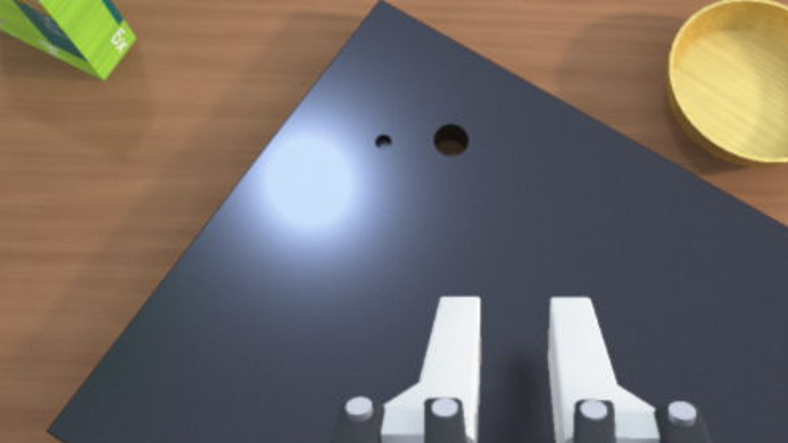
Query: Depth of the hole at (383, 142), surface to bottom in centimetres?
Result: About 0.4 cm
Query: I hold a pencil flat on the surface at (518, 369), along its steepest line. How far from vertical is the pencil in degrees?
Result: About 90°
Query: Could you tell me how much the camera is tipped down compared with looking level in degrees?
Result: About 72°
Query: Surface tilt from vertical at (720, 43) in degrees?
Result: About 90°
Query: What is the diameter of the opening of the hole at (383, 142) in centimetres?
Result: About 0.5 cm
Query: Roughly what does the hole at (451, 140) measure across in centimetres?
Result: About 1.1 cm
